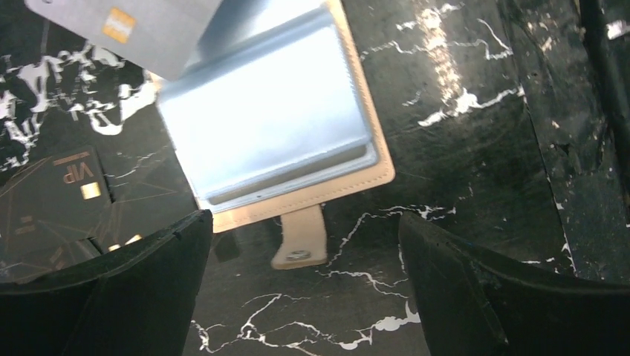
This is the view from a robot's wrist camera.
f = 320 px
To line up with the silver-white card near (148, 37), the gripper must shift left.
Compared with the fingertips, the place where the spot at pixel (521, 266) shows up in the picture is lower.
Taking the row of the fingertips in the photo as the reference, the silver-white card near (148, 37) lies above it.
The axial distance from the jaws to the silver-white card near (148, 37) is 4.4 cm.
